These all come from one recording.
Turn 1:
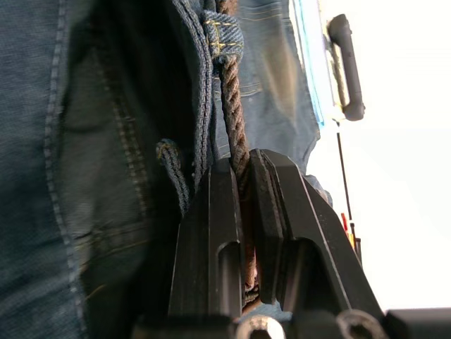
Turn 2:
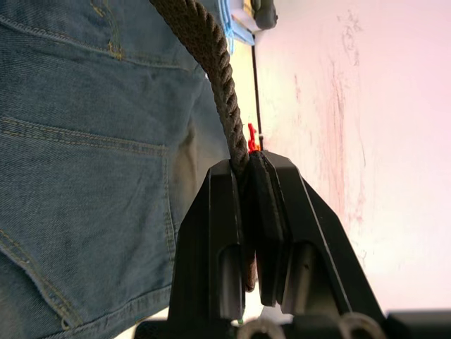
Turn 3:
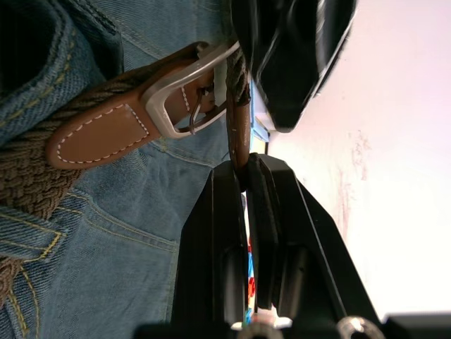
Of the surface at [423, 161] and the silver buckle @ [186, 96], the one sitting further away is the surface at [423, 161].
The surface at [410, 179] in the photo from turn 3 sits 600 millimeters from the camera.
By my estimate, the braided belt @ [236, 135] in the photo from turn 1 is 86 millimeters from the camera.
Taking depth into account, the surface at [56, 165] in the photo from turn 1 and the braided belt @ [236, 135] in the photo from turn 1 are 72 millimeters apart.
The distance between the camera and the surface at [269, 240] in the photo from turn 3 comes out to 62 millimeters.
